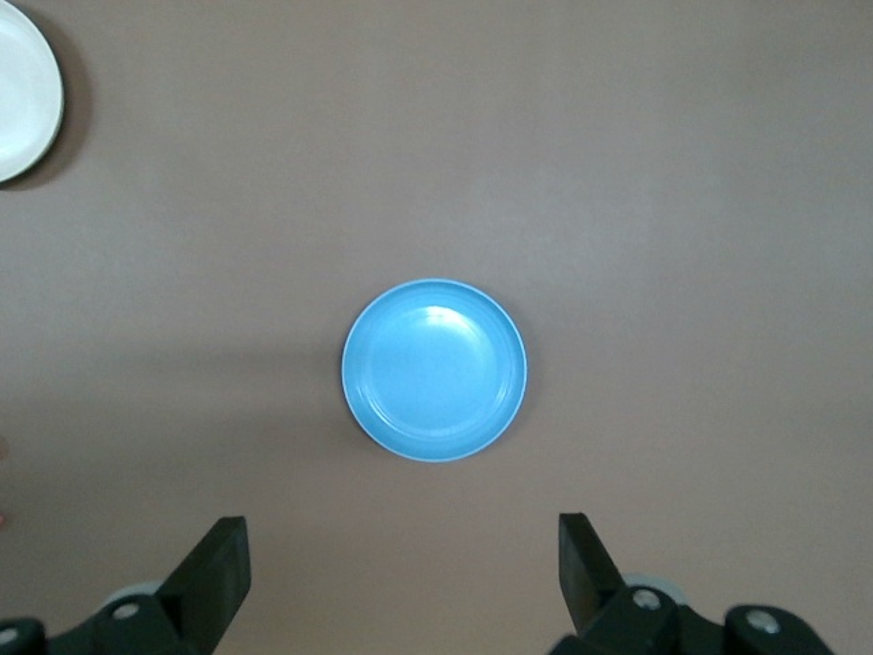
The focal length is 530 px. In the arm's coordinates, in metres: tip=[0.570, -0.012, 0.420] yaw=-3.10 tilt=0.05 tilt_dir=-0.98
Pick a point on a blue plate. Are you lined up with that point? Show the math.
Blue plate: pixel (434, 369)
Spot straight below the gripper: (436, 357)
Gap right in the image ≈ -0.002 m
Gap up in the image ≈ -0.012 m
Image right, in the arm's axes = (cos(yaw), sin(yaw)) = (cos(-3.10), sin(-3.10)) = (-0.999, -0.042)
Image up, in the arm's axes = (-sin(yaw), cos(yaw)) = (0.042, -0.999)
Move = gap right · image right + gap up · image up = -0.002 · (-0.999, -0.042) + (-0.012) · (0.042, -0.999) = (0.001, 0.012) m
Target = tip + move = (0.570, -0.012) + (0.001, 0.012) = (0.571, 0.000) m
Distance to move = √(0.001² + 0.012²) = 0.012 m
Lined up (within 0.02 m)? 0.012 < 0.02, so yes
